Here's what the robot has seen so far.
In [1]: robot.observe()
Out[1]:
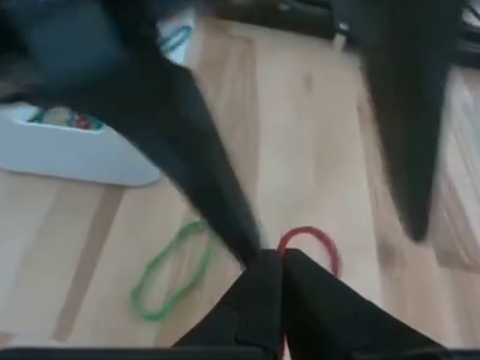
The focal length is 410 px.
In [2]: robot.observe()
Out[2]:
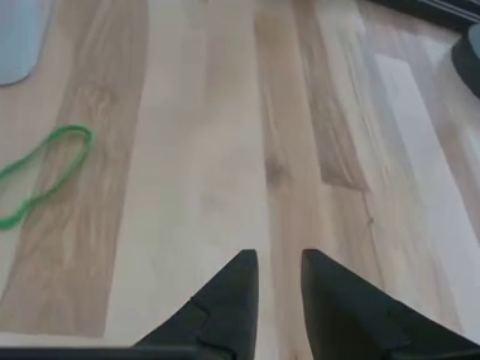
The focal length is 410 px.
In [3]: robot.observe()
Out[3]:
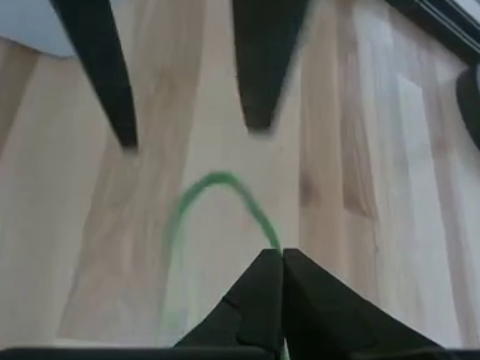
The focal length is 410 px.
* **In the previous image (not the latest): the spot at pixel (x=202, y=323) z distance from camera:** 6.5 cm
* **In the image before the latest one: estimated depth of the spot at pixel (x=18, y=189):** 21.2 cm
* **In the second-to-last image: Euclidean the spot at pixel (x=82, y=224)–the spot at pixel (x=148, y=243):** 3.5 cm
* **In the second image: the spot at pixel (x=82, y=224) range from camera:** 21.3 cm
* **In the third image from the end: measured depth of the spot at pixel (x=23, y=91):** 11.0 cm
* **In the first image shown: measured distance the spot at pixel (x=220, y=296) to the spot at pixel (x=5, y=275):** 12.3 cm
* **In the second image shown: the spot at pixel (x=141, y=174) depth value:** 24.3 cm
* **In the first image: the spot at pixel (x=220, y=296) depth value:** 24.2 cm
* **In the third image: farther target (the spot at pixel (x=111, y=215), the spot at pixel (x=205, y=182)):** the spot at pixel (x=205, y=182)
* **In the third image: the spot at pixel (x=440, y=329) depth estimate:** 32.3 cm
